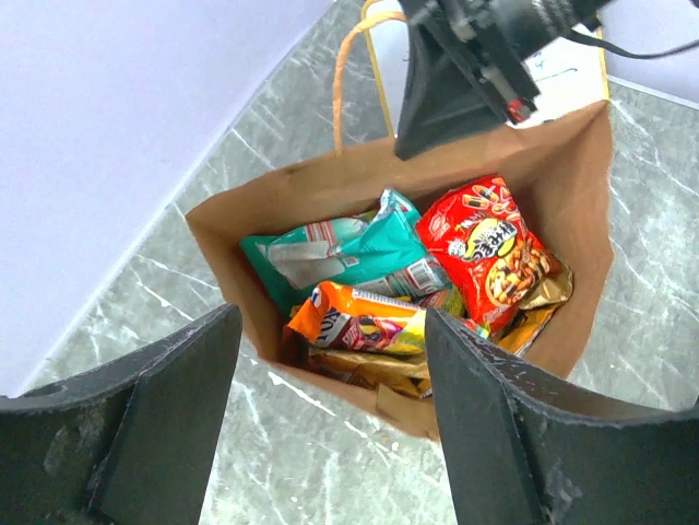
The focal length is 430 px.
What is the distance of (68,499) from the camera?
0.210 ft

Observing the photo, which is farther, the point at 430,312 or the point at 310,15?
the point at 310,15

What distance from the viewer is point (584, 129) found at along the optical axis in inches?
12.32

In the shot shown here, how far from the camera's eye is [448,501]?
46.0 centimetres

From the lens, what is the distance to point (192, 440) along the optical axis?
0.106 m

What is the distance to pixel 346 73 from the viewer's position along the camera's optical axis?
0.684 meters

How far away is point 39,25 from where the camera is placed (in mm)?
398

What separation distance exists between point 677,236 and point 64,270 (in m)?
0.777

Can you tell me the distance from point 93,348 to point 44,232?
0.559 feet

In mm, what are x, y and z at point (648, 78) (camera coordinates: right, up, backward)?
(436, 272, -614)

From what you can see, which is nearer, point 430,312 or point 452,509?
point 430,312

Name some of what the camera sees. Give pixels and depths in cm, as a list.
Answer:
- gold bag [546, 289]: 34.6 cm
- orange packet [360, 322]: 31.6 cm
- teal packet [350, 252]: 37.8 cm
- red packet [492, 246]: 35.2 cm

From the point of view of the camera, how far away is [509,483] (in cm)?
7.1

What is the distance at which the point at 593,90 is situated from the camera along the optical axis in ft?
1.859

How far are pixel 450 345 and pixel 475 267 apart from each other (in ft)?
0.836

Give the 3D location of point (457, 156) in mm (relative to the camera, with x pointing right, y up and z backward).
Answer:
(85, 85, -334)

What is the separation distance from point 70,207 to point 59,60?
0.168 metres

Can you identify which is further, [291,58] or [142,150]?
[291,58]
